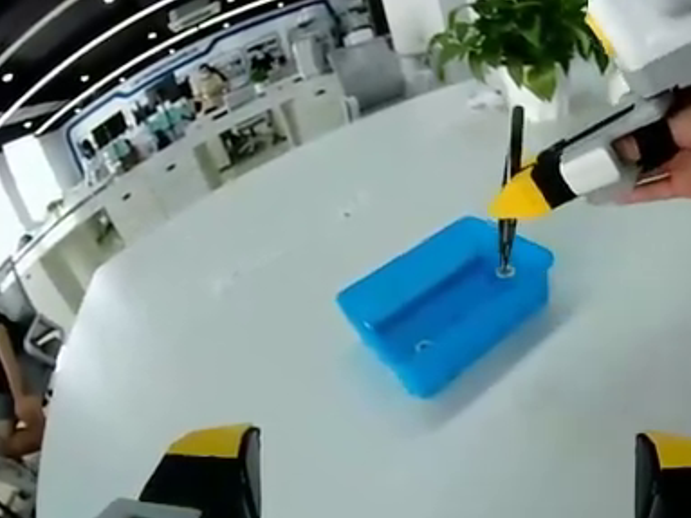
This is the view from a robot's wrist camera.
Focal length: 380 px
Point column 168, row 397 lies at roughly 42.1 centimeters from the camera.
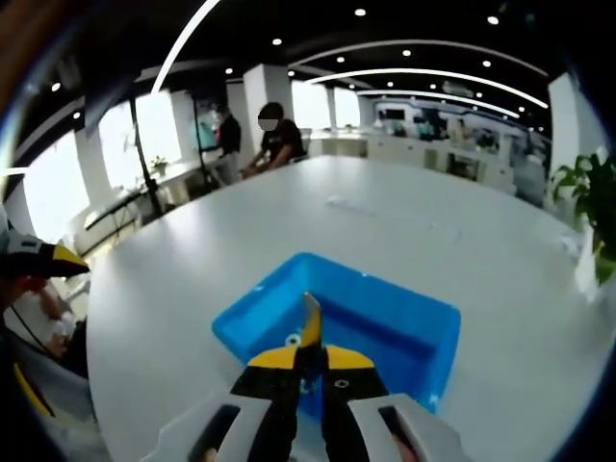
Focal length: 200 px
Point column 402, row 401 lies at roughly 4.8 centimeters from the camera.
